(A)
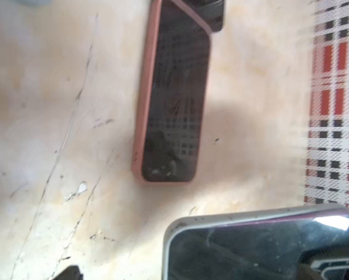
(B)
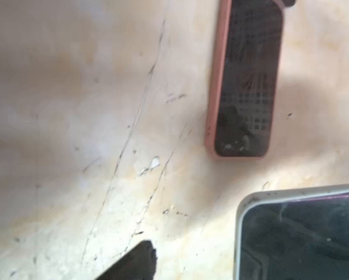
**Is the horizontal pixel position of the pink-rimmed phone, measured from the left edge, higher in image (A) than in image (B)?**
No

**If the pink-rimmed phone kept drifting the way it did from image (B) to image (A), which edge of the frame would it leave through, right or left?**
Left

